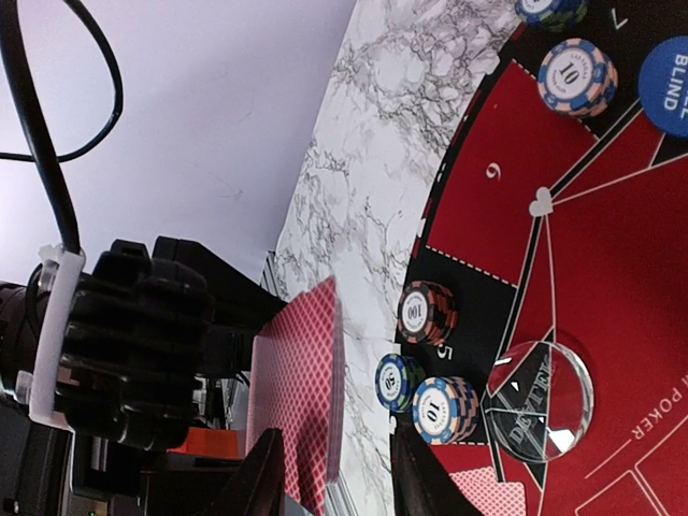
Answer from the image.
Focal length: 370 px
Q1. Let me know the depth of point [505, 218]. Answer in centimetres. Digits only.
A1. 19.4

Q2. How much more distant than point [189, 102] is point [240, 191], in centimetres? Digits only.
A2. 10.5

Q3. From the camera's point of view, which is nearer: point [400, 249] or point [230, 17]?
A3. point [400, 249]

Q4. How far away from the viewer does point [227, 54] sit, in centimetres? Digits only.
A4. 49.5

Q5. Estimate the real-world distance between point [227, 54] and point [189, 102]. Answer in centimetres. Digits only.
A5. 9.6

